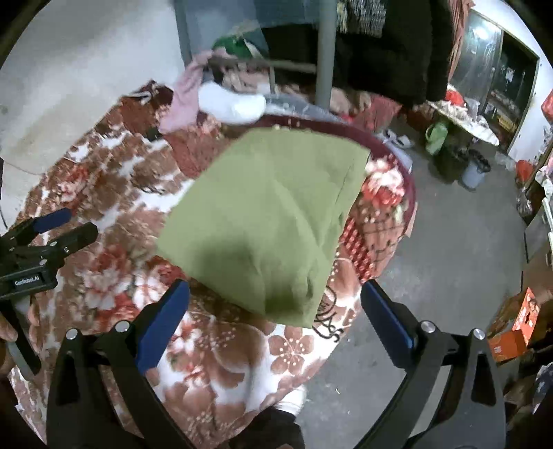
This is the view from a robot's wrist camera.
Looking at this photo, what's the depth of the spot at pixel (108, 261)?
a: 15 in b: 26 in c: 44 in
a
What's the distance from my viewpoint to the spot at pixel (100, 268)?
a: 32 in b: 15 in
b
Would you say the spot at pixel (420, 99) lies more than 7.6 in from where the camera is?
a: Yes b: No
a
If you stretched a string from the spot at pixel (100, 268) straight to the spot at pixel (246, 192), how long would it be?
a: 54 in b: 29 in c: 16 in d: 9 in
c
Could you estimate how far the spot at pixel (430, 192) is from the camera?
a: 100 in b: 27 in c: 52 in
c
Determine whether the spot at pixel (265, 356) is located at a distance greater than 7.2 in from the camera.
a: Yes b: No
a
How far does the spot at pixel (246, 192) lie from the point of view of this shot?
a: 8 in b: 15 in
b
